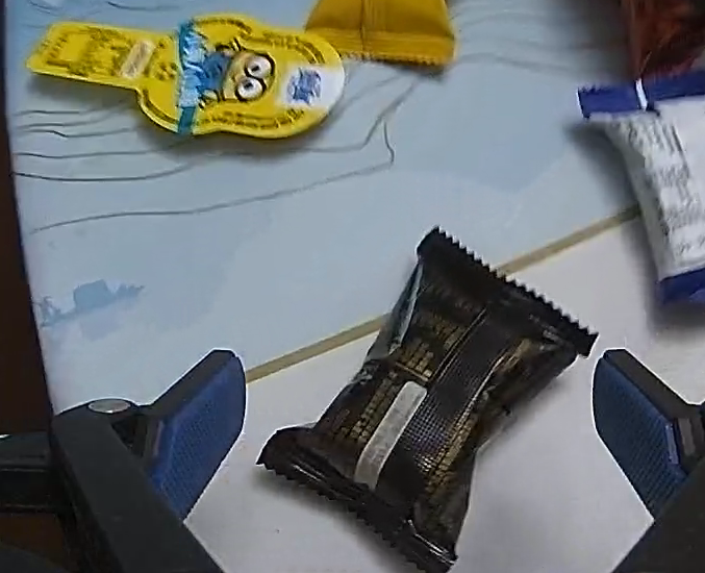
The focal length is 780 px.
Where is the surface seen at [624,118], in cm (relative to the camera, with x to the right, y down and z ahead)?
(8.4, -5.1, 22.8)

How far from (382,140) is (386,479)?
0.378 ft

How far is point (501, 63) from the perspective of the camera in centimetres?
26.2

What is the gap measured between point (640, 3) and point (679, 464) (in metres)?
0.18

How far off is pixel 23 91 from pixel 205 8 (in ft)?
0.26

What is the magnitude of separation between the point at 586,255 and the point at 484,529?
0.09 meters

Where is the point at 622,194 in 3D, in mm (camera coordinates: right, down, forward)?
(85, -28, 236)

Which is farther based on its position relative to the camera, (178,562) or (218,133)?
(218,133)

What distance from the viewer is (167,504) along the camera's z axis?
8.0 cm

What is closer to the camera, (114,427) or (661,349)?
(114,427)

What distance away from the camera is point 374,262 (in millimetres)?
235

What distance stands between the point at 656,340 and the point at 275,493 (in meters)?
0.12

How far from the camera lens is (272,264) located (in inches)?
9.37

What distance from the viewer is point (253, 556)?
0.20 m

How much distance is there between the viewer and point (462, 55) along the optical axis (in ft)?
0.87

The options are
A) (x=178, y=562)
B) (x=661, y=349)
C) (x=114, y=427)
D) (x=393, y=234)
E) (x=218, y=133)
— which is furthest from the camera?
(x=218, y=133)

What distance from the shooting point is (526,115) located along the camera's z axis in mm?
252

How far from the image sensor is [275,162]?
0.830 ft

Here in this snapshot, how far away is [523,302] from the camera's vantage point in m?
0.20

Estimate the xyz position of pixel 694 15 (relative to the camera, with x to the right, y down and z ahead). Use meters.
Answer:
(0.108, -0.084, 0.220)

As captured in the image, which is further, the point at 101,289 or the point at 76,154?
the point at 76,154

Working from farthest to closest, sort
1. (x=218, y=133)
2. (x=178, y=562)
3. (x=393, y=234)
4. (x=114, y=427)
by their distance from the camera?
(x=218, y=133) > (x=393, y=234) > (x=114, y=427) > (x=178, y=562)

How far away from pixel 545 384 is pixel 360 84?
0.12 m
